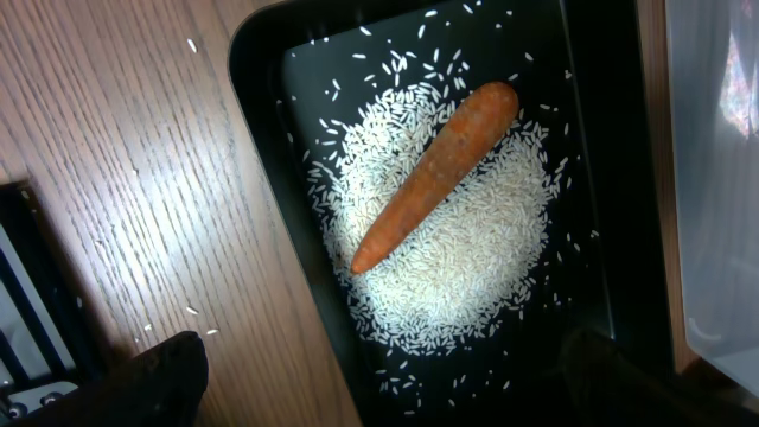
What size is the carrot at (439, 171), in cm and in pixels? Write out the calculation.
Actual span ≈ 12.7 cm
Opposite edges: (359, 273), (508, 86)
Span in the image = √((508 − 359)² + (273 − 86)²) = 239 px
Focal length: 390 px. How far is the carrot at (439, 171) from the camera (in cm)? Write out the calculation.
Depth = focal length × actual span ÷ span in the image = 390 × 12.7 ÷ 239 = 20.7 cm
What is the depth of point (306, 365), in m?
0.252
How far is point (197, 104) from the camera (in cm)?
20.5
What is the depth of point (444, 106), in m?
0.215
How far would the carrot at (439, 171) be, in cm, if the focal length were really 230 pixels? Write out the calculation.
Depth = focal length × actual span ÷ span in the image = 230 × 12.7 ÷ 239 = 12.2 cm
